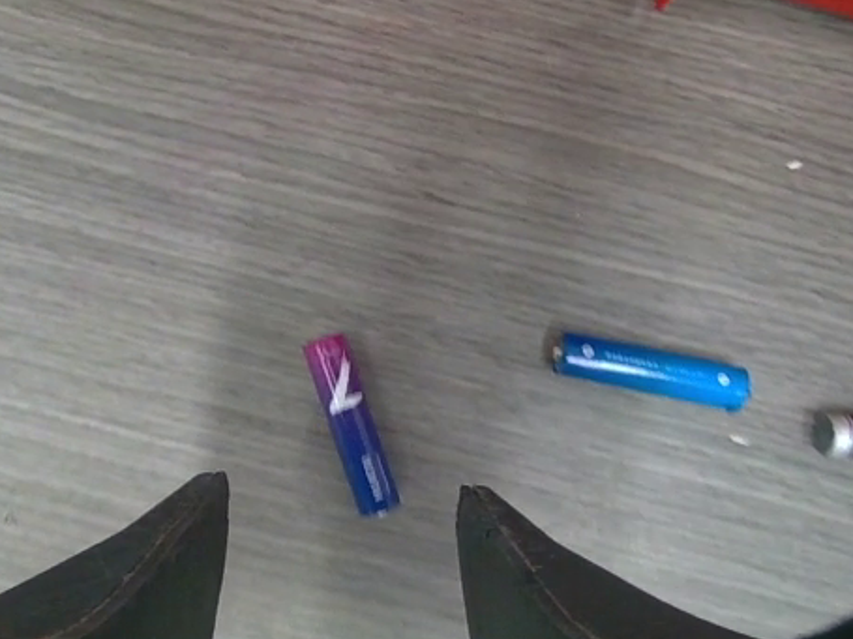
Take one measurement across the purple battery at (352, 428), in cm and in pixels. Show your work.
Physical size ≈ 4.3 cm
Endpoints: (322, 337), (381, 513)
Apparent size = √((381 − 322)² + (513 − 337)²) = 186 px
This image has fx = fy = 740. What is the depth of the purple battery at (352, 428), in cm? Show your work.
Depth = focal length × physical size ÷ apparent size = 740 × 4.3 ÷ 186 = 17.1 cm
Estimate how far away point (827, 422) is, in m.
0.165
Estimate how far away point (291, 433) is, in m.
0.178
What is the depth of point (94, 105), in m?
0.173
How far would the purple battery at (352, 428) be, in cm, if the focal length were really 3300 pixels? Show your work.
Depth = focal length × physical size ÷ apparent size = 3300 × 4.3 ÷ 186 = 76.3 cm
